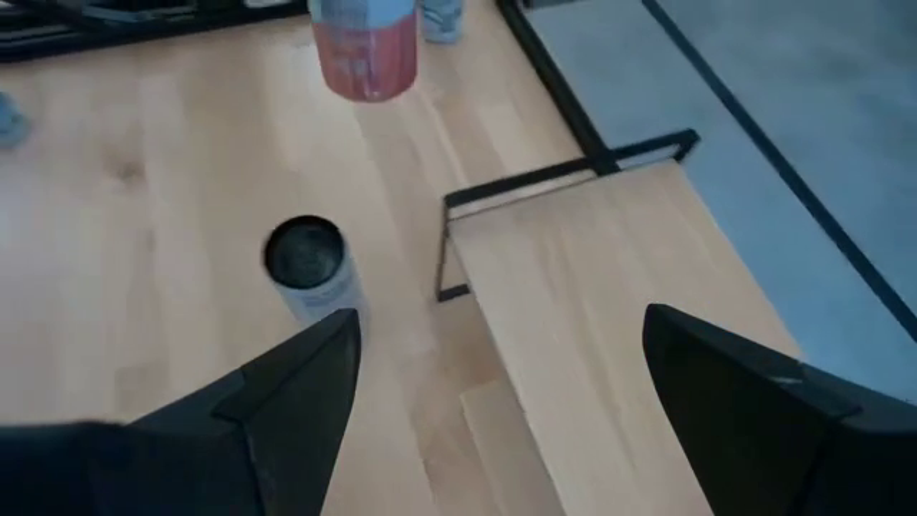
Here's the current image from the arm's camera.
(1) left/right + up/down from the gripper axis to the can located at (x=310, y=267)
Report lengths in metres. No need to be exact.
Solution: It's 0.10 m to the left and 0.06 m down.
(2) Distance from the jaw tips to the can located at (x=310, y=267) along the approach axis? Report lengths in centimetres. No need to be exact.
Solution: Approximately 18 cm.
